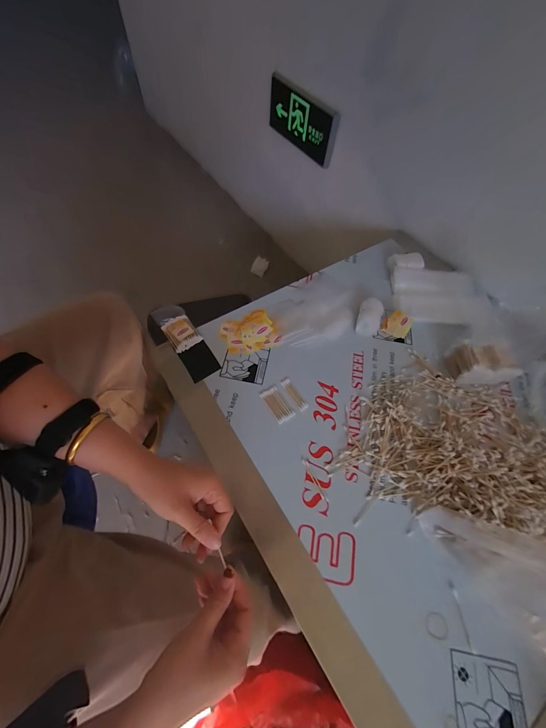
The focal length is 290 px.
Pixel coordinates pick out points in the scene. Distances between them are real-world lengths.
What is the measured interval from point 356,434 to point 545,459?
13.61 inches

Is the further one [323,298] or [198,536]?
[323,298]

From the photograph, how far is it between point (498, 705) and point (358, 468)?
12.85 inches

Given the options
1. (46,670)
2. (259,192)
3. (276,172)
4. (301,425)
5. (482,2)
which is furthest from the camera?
(259,192)

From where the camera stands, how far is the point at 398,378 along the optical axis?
614 mm

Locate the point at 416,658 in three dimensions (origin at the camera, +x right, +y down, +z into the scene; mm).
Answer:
(197, 406, 401)

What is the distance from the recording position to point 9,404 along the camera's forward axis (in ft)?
0.937

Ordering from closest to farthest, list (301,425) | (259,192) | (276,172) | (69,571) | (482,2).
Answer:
(69,571)
(301,425)
(482,2)
(276,172)
(259,192)

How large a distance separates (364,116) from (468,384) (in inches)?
32.82

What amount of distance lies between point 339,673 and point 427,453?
0.339 m

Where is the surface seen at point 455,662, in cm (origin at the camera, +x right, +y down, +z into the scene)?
(25.0, 41.0, 39.9)

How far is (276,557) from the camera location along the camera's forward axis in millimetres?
462

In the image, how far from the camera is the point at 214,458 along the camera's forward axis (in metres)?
0.541

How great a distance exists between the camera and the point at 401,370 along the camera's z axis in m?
0.626

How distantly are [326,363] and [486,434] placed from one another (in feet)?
1.095

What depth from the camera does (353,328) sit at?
66.3cm

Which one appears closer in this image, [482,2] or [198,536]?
[198,536]

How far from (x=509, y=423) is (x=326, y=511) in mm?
411

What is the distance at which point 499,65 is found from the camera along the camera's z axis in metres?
0.703

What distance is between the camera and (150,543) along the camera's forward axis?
44.5 centimetres

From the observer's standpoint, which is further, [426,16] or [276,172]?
[276,172]

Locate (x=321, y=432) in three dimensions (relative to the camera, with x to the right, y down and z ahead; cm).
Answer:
(9.1, 12.8, 54.6)

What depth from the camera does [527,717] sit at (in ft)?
1.236
